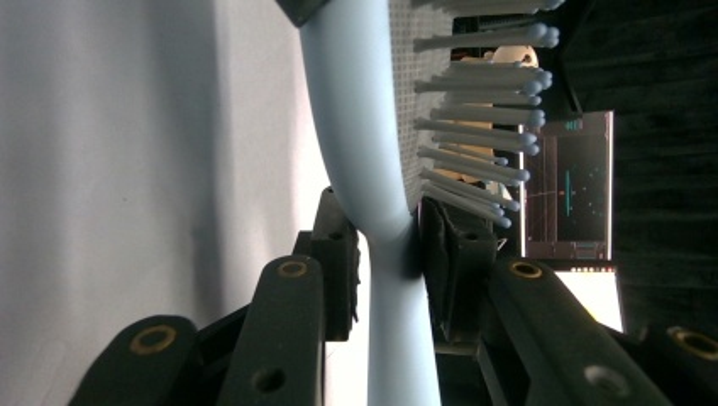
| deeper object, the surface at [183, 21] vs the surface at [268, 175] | The surface at [268, 175] |
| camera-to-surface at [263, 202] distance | 12.6 centimeters |
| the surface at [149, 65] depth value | 8.5 centimeters |
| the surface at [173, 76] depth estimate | 9.1 centimeters |
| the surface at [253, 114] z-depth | 12.2 centimeters |
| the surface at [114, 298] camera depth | 7.5 centimeters |
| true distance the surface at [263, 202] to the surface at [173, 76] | 4.9 centimeters |
